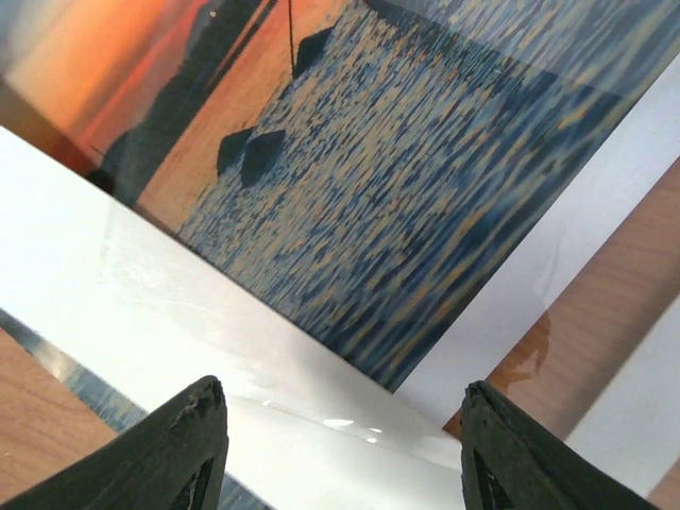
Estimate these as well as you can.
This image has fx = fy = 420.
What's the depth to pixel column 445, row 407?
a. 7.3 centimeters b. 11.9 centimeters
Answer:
b.
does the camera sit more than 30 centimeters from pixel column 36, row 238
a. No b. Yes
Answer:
a.
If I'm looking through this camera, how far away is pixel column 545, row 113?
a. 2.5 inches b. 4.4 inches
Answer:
b.
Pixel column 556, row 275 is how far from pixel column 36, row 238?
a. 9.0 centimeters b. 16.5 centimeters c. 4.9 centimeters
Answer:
b.
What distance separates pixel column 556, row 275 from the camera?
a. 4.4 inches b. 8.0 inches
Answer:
a.
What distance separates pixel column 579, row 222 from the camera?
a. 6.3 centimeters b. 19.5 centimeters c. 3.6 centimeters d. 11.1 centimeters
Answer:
d.
